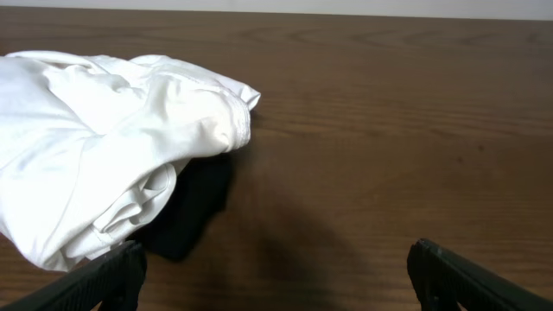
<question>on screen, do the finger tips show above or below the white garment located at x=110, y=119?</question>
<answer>Below</answer>
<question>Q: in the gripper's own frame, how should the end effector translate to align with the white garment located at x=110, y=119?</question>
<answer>Left: 12.7 cm, up: 0.4 cm</answer>
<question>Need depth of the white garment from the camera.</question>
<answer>21.1 cm</answer>
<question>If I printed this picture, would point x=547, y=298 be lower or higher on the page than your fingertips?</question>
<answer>Lower</answer>
